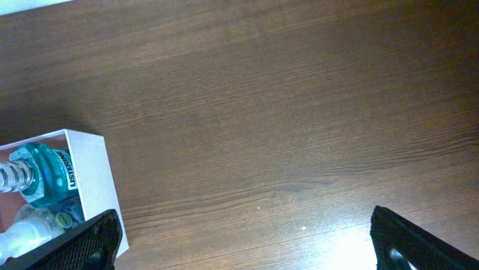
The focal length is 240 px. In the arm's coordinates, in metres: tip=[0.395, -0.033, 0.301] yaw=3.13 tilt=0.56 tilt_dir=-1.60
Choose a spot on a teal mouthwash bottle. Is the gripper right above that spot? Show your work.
Teal mouthwash bottle: pixel (37, 175)
Where the gripper would land: (236, 180)
Error right in the image ≈ -0.228 m
Error up in the image ≈ 0.009 m
Image right, in the arm's axes = (cos(yaw), sin(yaw)) = (cos(3.13), sin(3.13)) = (-1.000, 0.012)
Image up, in the arm's axes = (-sin(yaw), cos(yaw)) = (-0.012, -1.000)
Move = error right × image right + error up × image up = -0.228 × (-1.000, 0.012) + 0.009 × (-0.012, -1.000) = (0.228, -0.012) m
Goal = tip + move = (0.395, -0.033) + (0.228, -0.012) = (0.623, -0.045) m
Length of the move = √(0.228² + (-0.012)²) = 0.228 m
Lined up (within 0.02 m)? 0.228 ≥ 0.02, so no
